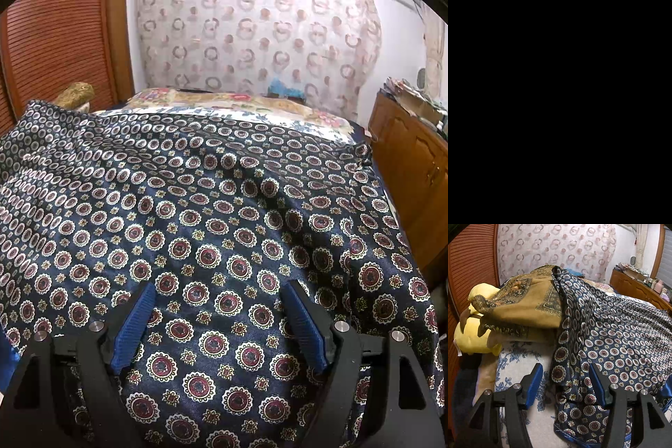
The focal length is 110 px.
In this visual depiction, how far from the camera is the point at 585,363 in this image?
0.494 ft

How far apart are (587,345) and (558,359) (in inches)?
3.16

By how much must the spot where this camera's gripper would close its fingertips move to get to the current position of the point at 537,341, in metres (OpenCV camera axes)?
(-0.044, -0.030, 0.037)

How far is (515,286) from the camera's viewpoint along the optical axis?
0.768ft

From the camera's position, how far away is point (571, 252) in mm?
1509

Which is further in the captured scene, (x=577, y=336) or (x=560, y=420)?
(x=577, y=336)

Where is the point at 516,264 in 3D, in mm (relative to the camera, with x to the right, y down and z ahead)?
(-823, -1325, 1531)

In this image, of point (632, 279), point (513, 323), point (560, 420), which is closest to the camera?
point (560, 420)

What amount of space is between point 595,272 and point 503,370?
2.279m

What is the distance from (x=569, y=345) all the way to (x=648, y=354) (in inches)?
6.98

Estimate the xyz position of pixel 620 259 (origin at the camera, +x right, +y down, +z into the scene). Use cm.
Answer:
(125.9, -167.5, 157.1)

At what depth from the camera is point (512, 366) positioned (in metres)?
0.144

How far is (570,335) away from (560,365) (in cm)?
4.1

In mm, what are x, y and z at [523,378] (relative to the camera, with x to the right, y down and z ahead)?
(-33, 38, 88)

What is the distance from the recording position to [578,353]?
15.7cm

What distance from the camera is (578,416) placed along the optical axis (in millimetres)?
99

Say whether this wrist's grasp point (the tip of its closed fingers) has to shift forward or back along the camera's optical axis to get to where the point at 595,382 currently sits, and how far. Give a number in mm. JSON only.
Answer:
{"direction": "back", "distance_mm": 44}

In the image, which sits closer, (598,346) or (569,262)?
(598,346)

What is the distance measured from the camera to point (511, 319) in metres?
0.139

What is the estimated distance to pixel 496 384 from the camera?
11.9 centimetres

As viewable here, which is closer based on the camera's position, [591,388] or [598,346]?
[591,388]

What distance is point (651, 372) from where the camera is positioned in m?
0.132

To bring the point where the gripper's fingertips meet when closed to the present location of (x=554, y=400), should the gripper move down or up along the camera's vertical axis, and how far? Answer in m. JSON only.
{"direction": "down", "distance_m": 0.043}

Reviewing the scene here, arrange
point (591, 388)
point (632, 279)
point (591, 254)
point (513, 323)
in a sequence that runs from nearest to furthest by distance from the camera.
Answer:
point (591, 388) < point (513, 323) < point (632, 279) < point (591, 254)

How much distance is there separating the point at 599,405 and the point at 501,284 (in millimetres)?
2350

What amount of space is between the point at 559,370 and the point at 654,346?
0.244 m

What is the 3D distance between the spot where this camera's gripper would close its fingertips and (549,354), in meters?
0.043
